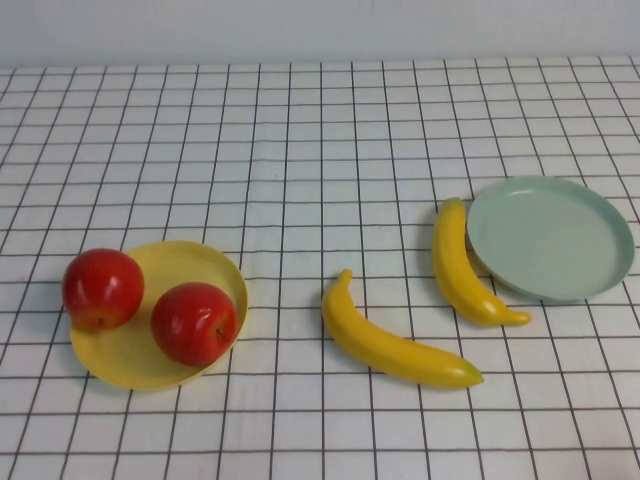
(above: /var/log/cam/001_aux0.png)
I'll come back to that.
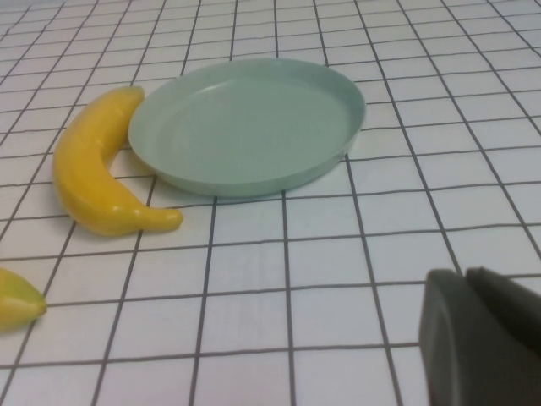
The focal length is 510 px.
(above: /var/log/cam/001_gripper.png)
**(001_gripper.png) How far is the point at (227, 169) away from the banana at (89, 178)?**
They're about 99 millimeters apart.

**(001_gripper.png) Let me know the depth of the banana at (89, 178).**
Its depth is about 347 millimeters.

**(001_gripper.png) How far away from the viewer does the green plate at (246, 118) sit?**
Its depth is about 442 millimeters.

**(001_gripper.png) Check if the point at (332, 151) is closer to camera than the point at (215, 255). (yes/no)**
no

